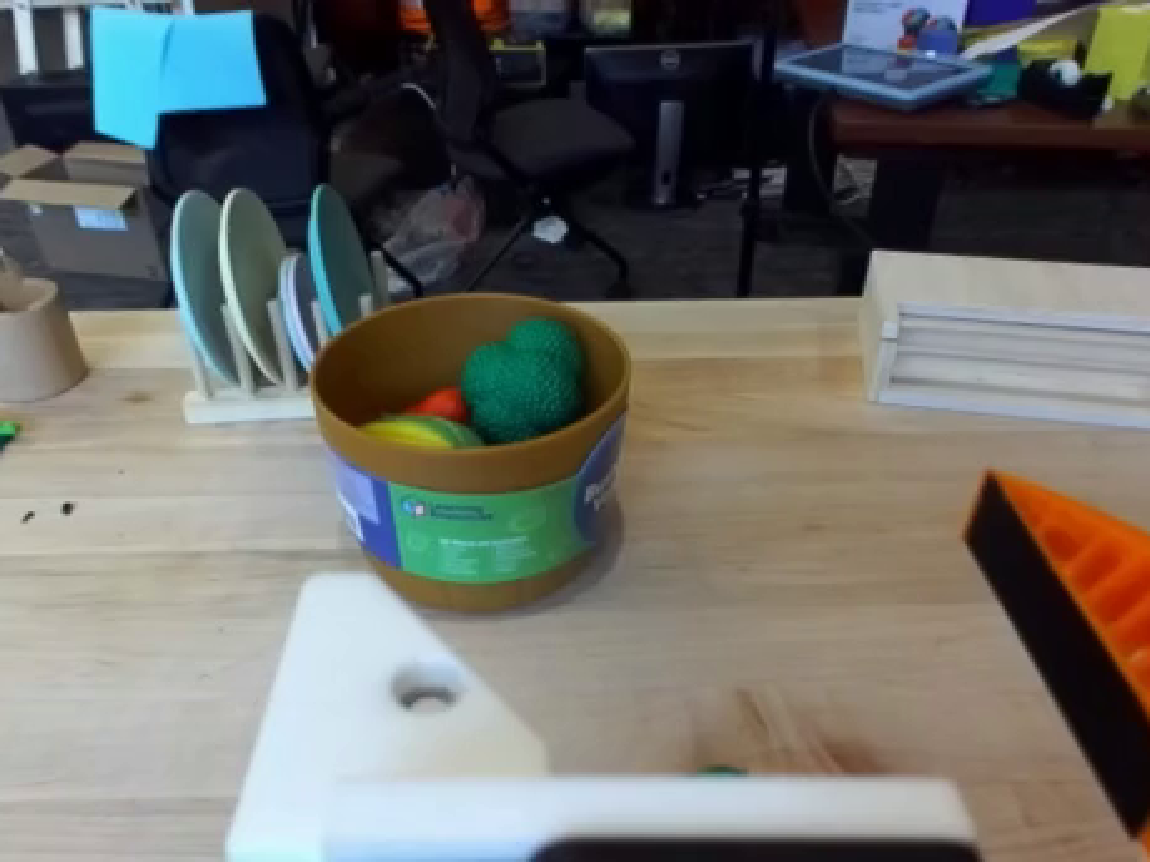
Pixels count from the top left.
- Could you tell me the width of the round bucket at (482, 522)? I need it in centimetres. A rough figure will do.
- 12 cm, roughly.
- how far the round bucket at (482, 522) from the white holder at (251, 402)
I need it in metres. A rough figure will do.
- My estimate is 0.24 m.
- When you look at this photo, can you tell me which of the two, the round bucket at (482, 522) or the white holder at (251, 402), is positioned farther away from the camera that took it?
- That's the white holder.
